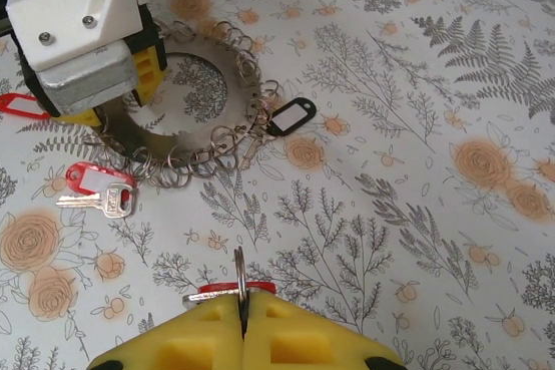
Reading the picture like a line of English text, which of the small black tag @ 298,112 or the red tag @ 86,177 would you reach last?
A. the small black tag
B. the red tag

A.

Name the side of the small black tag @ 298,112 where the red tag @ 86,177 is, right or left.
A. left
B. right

A.

